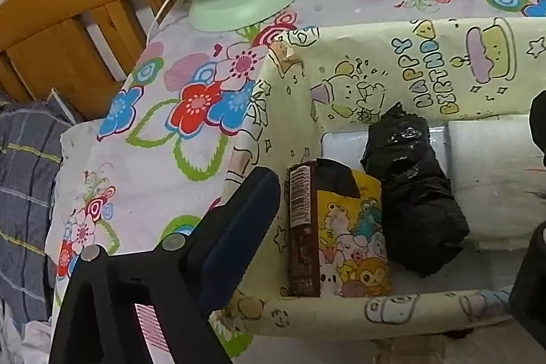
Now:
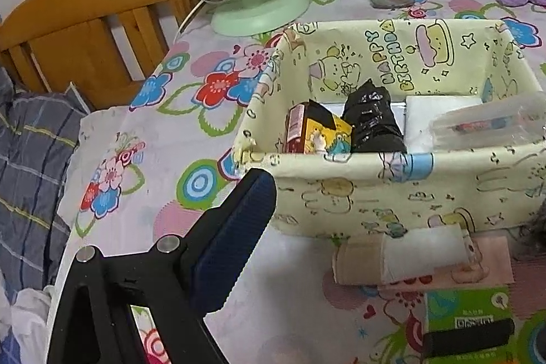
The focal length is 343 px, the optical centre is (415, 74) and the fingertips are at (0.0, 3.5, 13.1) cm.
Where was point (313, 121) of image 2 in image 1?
[326, 193]
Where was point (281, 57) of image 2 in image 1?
[268, 92]
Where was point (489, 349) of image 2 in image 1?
out of view
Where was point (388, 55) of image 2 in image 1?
[425, 70]
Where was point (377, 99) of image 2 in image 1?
[413, 137]
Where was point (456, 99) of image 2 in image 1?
[515, 123]
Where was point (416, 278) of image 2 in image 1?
out of view
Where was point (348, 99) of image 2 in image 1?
[369, 132]
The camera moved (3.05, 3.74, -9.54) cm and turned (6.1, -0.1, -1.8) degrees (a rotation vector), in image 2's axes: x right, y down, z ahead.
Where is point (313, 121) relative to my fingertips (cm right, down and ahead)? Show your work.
Same point in image 1: (326, 193)
Lens distortion: small
Without the rotation = (326, 193) rotated by (-6.1, 0.1, 1.8) degrees = (318, 233)
Parallax in y = 233 - 121 = 112 px
Pixels from centre = 233 - 74 = 159 px
Depth = (focal length * move down - pixels from centre * move ahead) / parallax = (343 * 3.74 - 159 * (-9.54)) / 112 = (1282.82 - (-1516.86)) / 112 = 2799.68 / 112 = 25.0 cm
Right of the camera: about -7.7 cm
Down from the camera: about 3.6 cm
Offset = (right, down, depth) - fingertips = (-7.7, 3.6, 25.0) - (0.0, 3.5, 13.1) = (-7.7, 0.1, 11.9) cm
Between the fingers? no
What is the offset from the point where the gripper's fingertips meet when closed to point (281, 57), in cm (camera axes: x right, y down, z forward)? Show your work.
Same point in image 1: (268, 92)
Lens distortion: small
Without the rotation = (268, 92) rotated by (-6.1, 0.1, 1.8) degrees = (266, 124)
Parallax in y = 124 - 57 = 67 px
Pixels from centre = 124 - 74 = 50 px
Depth = (focal length * move down - pixels from centre * move ahead) / parallax = (343 * 3.74 - 50 * (-9.54)) / 67 = (1282.82 - (-477)) / 67 = 1759.82 / 67 = 26.3 cm
Right of the camera: about -10.8 cm
Down from the camera: about -1.3 cm
Offset = (right, down, depth) - fingertips = (-10.8, -1.3, 26.3) - (0.0, 3.5, 13.1) = (-10.8, -4.8, 13.2) cm
Between the fingers? no
